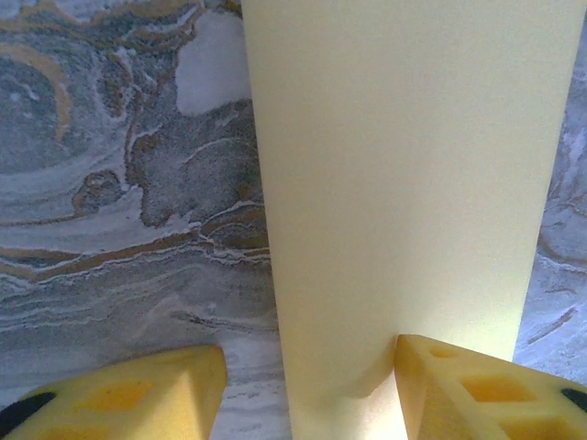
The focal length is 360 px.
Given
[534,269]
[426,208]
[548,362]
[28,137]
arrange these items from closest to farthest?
[28,137] → [426,208] → [534,269] → [548,362]

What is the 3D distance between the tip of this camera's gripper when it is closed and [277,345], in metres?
0.008

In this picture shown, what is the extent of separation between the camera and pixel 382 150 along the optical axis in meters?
0.079

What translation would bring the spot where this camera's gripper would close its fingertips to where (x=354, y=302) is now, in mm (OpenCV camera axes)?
(13, -14, 0)

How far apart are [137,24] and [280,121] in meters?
0.030

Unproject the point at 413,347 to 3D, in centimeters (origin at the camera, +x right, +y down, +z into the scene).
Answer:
(2.6, 2.8, 8.0)

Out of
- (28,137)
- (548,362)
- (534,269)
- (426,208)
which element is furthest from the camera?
(548,362)

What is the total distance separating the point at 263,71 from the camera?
6.9 cm

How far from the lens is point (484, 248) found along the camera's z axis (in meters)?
0.103

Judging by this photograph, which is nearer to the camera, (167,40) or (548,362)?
(167,40)

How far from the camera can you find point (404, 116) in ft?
0.255

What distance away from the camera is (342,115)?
0.074 meters

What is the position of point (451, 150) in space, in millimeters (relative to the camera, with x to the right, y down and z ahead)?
(37, -17, 85)

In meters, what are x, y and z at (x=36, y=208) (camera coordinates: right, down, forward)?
(-0.048, -0.002, 0.065)

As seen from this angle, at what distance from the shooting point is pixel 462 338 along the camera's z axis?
115mm

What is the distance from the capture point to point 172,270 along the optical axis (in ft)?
0.256

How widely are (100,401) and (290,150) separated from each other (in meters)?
0.060

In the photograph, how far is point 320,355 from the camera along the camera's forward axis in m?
0.099

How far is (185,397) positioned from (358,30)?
80 mm

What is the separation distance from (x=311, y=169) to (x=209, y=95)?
0.083 feet

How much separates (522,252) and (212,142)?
99mm

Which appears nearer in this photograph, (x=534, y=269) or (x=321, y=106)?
(x=321, y=106)

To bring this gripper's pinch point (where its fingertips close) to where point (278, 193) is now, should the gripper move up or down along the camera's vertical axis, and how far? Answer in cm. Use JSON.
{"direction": "up", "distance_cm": 4.1}

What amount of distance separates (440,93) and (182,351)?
0.081 meters

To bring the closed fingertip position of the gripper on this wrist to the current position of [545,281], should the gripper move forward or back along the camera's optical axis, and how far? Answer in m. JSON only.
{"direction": "forward", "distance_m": 0.033}

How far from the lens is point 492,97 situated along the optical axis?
0.275 feet

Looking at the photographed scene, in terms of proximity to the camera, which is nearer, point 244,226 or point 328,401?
point 244,226
